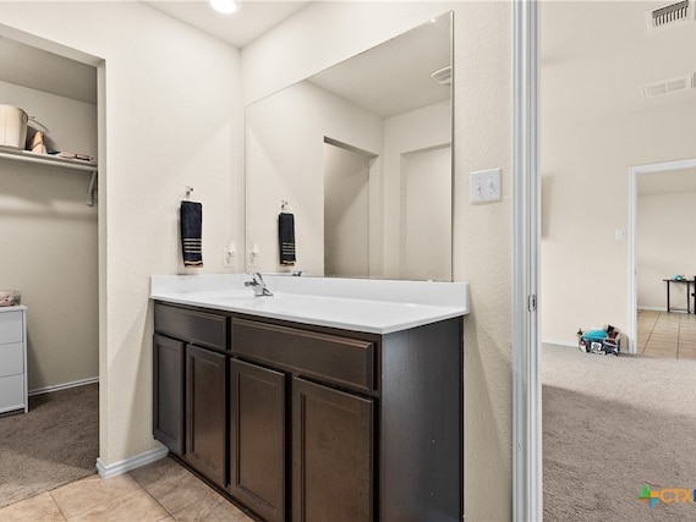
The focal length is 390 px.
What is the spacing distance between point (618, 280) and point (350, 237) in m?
3.84

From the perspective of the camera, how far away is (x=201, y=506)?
1.74m

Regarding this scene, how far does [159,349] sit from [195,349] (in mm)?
388

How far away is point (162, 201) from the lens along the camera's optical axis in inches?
87.3

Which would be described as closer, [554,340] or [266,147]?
[266,147]

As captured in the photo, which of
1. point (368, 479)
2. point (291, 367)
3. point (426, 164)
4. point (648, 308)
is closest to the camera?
point (368, 479)

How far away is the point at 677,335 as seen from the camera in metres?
5.20

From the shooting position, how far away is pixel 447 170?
161 cm

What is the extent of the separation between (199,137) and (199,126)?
7 cm

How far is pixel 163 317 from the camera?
2106 millimetres

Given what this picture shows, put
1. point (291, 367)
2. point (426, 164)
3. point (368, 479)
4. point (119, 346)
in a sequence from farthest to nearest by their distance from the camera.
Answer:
point (119, 346) → point (426, 164) → point (291, 367) → point (368, 479)

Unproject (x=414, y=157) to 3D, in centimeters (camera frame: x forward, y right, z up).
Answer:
(177, 30, 47)

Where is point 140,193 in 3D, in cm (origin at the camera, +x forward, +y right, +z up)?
(213, -112, 36)

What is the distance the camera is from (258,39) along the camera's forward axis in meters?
2.47

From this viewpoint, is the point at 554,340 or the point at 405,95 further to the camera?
the point at 554,340

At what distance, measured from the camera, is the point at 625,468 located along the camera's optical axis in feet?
6.41

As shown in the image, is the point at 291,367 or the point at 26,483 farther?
the point at 26,483

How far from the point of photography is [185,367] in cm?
194

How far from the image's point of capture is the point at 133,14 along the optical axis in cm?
210

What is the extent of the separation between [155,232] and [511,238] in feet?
6.04

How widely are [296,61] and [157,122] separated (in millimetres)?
855

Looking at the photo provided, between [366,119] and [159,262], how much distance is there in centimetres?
138

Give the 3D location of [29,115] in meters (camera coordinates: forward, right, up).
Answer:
(3.15, -2.53, 1.16)
